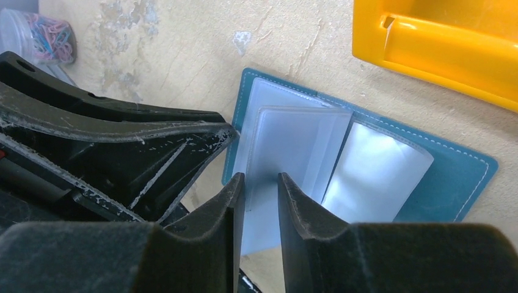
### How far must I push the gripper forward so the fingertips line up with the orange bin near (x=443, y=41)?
1.0 centimeters.

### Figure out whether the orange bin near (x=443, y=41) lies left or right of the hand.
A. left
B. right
B. right

